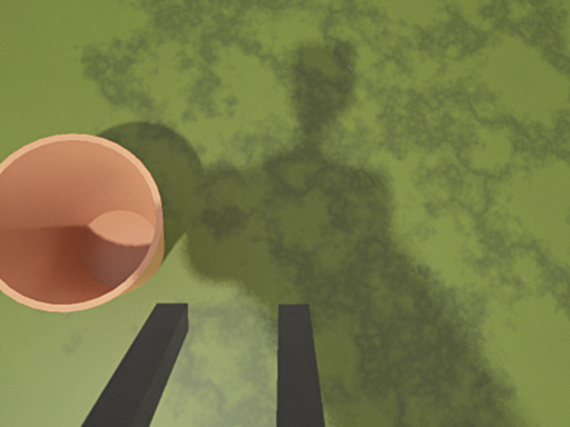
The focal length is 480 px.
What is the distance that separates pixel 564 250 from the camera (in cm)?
36.5

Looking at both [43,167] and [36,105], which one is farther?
[36,105]

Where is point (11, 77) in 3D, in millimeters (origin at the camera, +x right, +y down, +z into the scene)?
(-193, -96, 339)

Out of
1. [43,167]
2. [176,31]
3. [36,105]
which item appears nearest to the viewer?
[43,167]

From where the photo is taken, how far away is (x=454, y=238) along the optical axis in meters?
0.356

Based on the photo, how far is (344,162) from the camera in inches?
14.05

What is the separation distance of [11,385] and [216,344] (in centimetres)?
12.9

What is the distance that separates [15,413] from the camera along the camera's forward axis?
298 mm

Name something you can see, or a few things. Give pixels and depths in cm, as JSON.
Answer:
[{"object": "cup", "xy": [77, 224], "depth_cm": 30.8}]

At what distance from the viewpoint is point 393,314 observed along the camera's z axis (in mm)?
339

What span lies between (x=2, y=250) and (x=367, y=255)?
8.93 inches

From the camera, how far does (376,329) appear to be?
1.101 ft

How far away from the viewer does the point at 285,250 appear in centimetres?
33.9

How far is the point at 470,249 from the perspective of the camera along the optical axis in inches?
14.00

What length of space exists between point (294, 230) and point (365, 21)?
0.179 m

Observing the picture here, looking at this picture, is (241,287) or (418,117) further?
(418,117)

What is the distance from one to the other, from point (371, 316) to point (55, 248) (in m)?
0.210

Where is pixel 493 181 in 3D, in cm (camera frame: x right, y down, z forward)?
(16.0, -2.4, 36.9)
